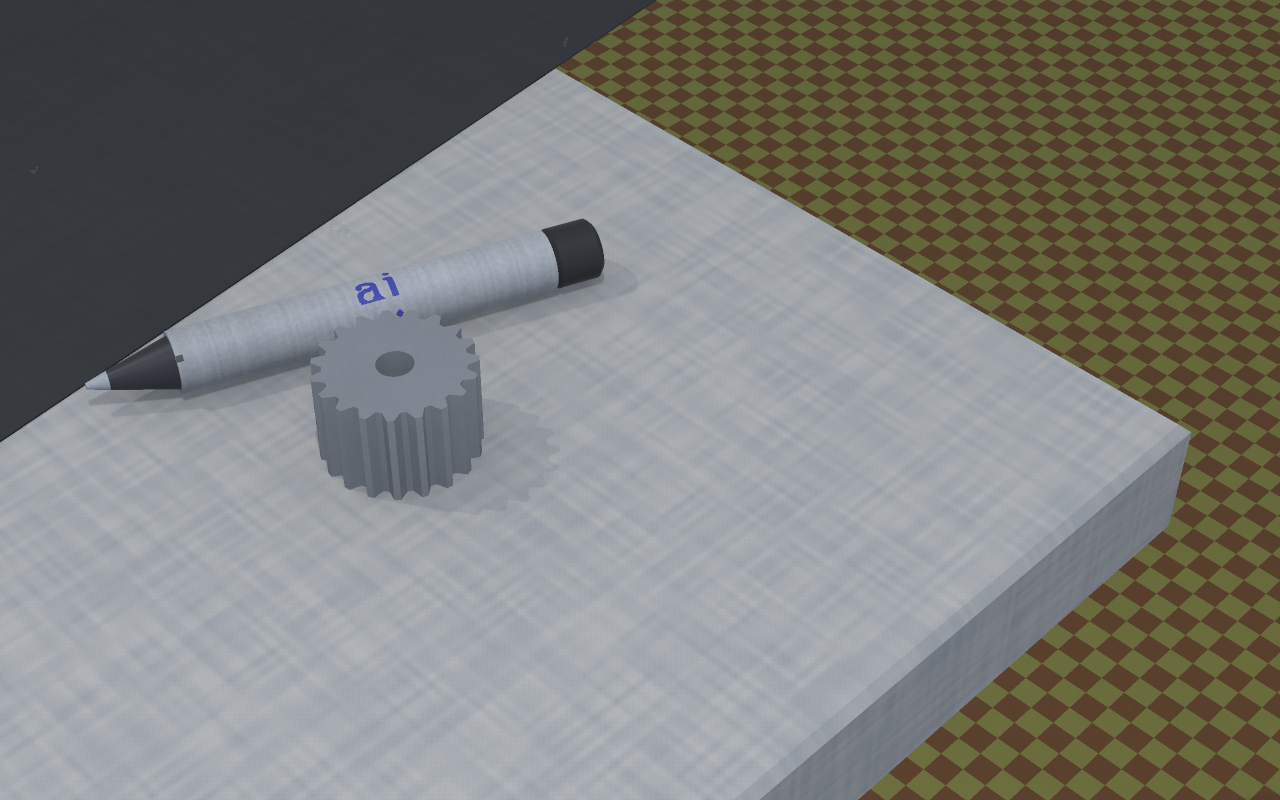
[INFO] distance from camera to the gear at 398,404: 383 millimetres
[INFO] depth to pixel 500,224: 455 millimetres
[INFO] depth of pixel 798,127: 1823 millimetres
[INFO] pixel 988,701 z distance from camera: 1358 millimetres
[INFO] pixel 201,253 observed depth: 446 millimetres
